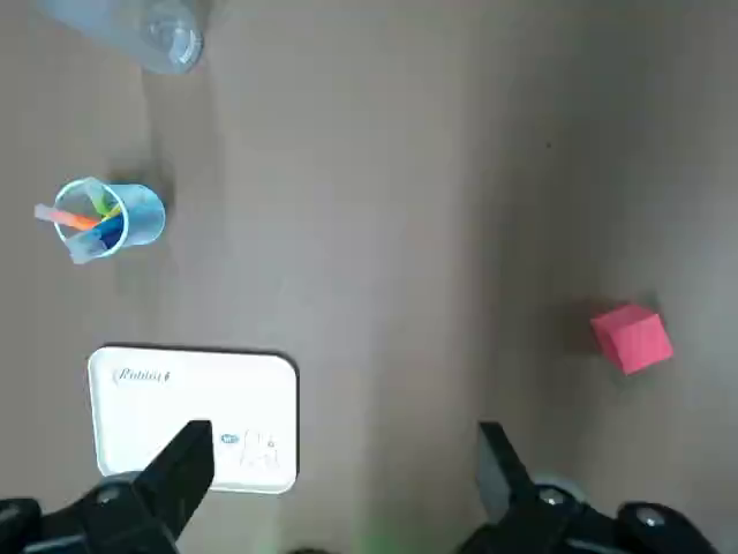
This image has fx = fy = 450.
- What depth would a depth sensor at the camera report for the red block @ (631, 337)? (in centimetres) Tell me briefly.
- Close to 55.3 centimeters.
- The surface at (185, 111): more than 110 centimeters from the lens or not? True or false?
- false
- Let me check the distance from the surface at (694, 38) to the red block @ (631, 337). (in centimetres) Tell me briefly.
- 36.9 centimeters
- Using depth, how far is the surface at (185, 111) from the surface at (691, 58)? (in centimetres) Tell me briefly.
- Approximately 63.5 centimeters.
